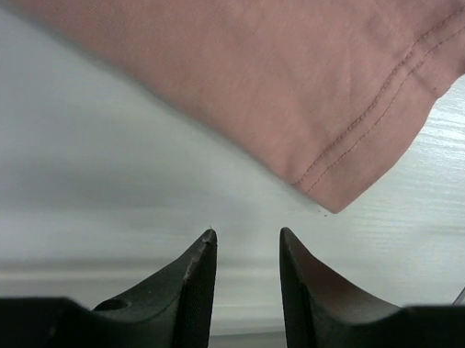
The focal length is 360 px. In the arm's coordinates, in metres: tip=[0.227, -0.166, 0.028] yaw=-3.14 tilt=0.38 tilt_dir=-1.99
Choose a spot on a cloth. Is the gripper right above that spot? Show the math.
Cloth: at (322, 68)
Spot straight below the gripper: (236, 205)
Gap right in the image ≈ 0.036 m
Gap up in the image ≈ 0.061 m
Image right, in the arm's axes = (cos(yaw), sin(yaw)) = (cos(-3.14), sin(-3.14)) = (-1.000, -0.002)
Image up, in the arm's axes = (-sin(yaw), cos(yaw)) = (0.002, -1.000)
Move = gap right × image right + gap up × image up = 0.036 × (-1.000, -0.002) + 0.061 × (0.002, -1.000) = (-0.036, -0.061) m
New position = tip + move = (0.227, -0.166) + (-0.036, -0.061) = (0.191, -0.227) m
Distance to move = √((-0.036)² + (-0.061)²) = 0.071 m
Lined up (within 0.02 m)? 0.071 ≥ 0.02, so no
